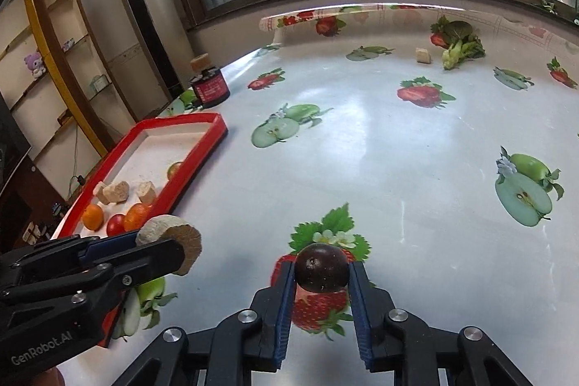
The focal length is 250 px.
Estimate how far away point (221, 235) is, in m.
0.202
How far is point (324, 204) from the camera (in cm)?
20.1
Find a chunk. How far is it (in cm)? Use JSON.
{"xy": [164, 227], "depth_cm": 12.3}
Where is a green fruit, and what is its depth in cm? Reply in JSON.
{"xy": [520, 195], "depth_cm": 16.5}
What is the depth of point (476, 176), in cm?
18.8
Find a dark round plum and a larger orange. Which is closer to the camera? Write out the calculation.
Dark round plum: at (321, 264), depth ≈ 11.5 cm
Larger orange: at (136, 215), depth ≈ 19.8 cm
Comparison: 11.5 < 19.8
Answer: dark round plum
